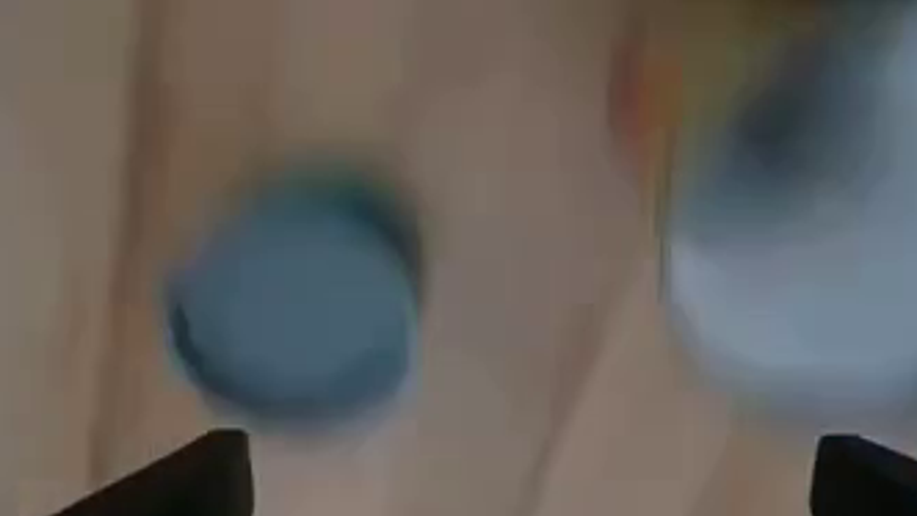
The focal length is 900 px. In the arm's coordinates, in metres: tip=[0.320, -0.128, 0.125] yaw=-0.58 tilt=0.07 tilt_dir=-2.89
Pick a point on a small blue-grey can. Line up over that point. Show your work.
Small blue-grey can: pixel (291, 296)
Where the gripper would land: (532, 199)
Offset right in the picture: about -0.059 m
Offset up in the picture: about -0.018 m
Picture right, in the arm's axes = (cos(yaw), sin(yaw)) = (cos(-0.58), sin(-0.58)) = (0.836, -0.548)
Picture up, in the arm's axes = (-sin(yaw), cos(yaw)) = (0.548, 0.836)
Move = offset right * picture right + offset up * picture up = -0.059 * (0.836, -0.548) + (-0.018) * (0.548, 0.836) = (-0.059, 0.017) m
Target = tip + move = (0.320, -0.128) + (-0.059, 0.017) = (0.261, -0.111) m
Distance to move = sqrt((-0.059)^2 + 0.017^2) = 0.061 m
Already lined up (within 0.02 m)? 0.061 >= 0.02, so no
